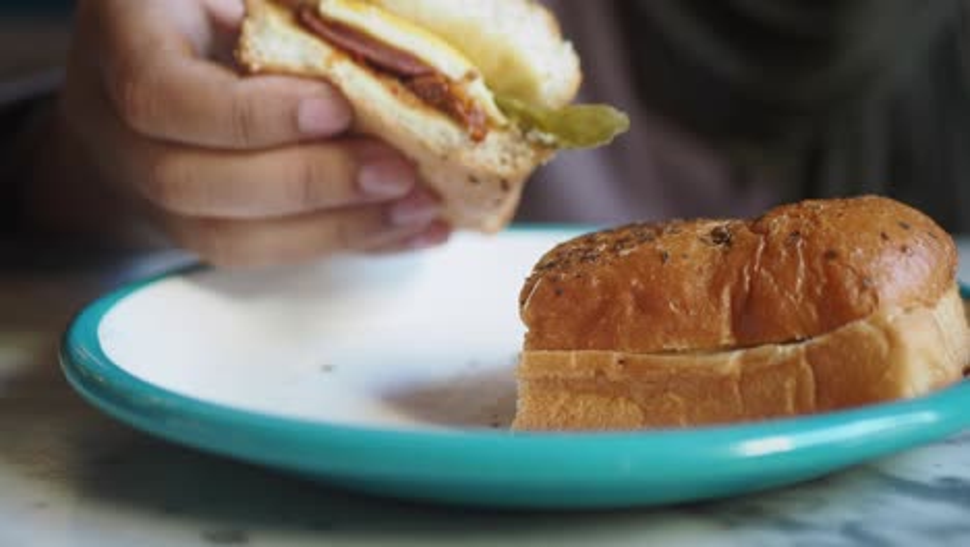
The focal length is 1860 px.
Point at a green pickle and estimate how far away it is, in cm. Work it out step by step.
Pixel: (566, 123)
Edges: (498, 106), (629, 129)
Span in pixels = sqrt((629 - 498)^2 + (129 - 106)^2) = 133 px
Actual span: about 3.5 cm
Distance from the camera = focal length * actual span / span in pixels = 1860 * 3.5 / 133 = 48.9 cm
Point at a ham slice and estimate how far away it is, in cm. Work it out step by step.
Pixel: (403, 71)
Edges: (299, 9), (488, 125)
Span in pixels = sqrt((488 - 299)^2 + (125 - 9)^2) = 222 px
Actual span: about 5.8 cm
Distance from the camera = focal length * actual span / span in pixels = 1860 * 5.8 / 222 = 48.6 cm
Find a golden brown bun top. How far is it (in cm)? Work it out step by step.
Pixel: (736, 276)
Edges: (521, 305), (956, 251)
Span in pixels = sqrt((956 - 521)^2 + (305 - 251)^2) = 438 px
Actual span: about 9.7 cm
Distance from the camera = focal length * actual span / span in pixels = 1860 * 9.7 / 438 = 41.2 cm
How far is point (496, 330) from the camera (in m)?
0.530
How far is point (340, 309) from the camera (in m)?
0.555
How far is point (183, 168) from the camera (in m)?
0.519
